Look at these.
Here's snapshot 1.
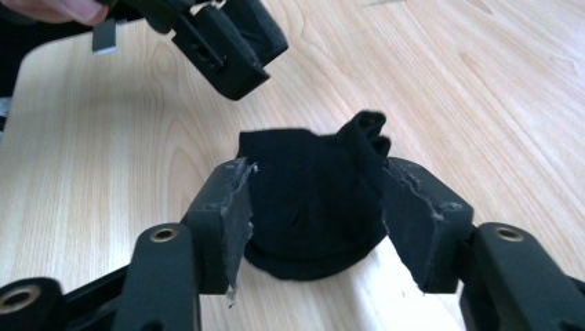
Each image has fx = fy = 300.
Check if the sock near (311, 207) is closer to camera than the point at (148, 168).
Yes.
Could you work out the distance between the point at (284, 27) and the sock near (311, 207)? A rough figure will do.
Roughly 178 mm.
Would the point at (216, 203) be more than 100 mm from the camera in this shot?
No.
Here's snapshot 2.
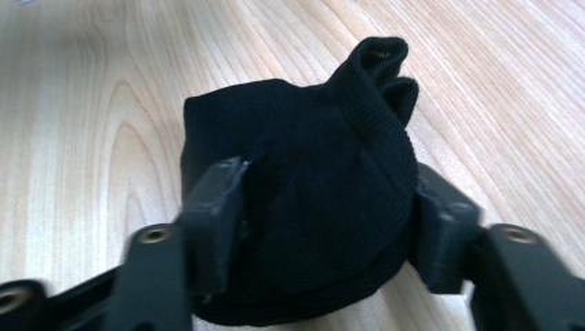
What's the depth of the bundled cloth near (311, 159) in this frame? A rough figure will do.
Roughly 87 mm.
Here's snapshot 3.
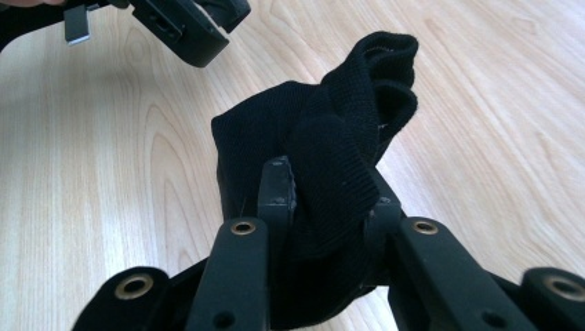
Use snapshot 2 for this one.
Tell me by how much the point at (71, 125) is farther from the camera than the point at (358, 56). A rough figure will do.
Roughly 54 mm.
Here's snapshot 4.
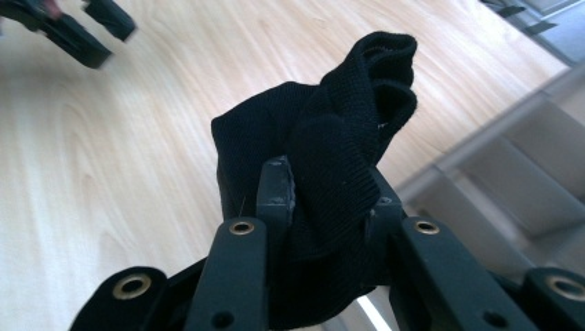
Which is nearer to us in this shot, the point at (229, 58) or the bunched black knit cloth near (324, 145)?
The bunched black knit cloth near (324, 145).
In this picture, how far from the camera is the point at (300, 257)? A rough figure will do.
Roughly 78 mm.
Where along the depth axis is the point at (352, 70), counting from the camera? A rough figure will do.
Roughly 91 mm.
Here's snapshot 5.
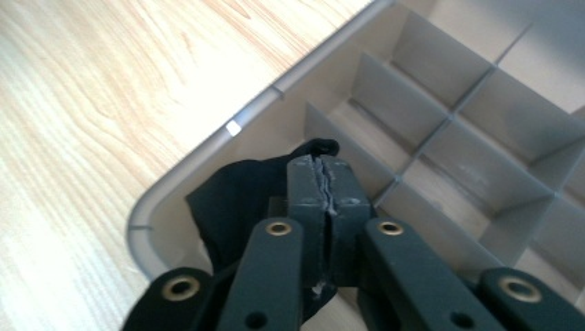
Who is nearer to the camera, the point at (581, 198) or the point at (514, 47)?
The point at (581, 198).
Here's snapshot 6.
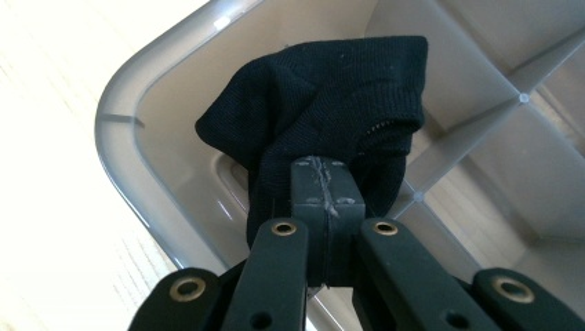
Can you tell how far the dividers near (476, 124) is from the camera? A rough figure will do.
Roughly 135 mm.
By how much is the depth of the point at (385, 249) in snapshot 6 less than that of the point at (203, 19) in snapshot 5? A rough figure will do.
213 mm.
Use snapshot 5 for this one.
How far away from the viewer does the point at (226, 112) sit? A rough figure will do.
Roughly 244 mm.
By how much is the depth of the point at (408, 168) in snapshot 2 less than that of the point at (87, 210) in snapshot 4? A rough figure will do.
168 mm.
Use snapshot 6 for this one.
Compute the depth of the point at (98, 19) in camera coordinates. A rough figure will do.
Roughly 159 mm.
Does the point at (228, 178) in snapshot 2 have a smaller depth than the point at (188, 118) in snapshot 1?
Yes.
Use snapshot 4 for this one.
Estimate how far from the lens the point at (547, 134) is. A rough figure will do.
Roughly 253 mm.
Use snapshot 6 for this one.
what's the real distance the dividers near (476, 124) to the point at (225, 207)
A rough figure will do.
Roughly 124 mm.
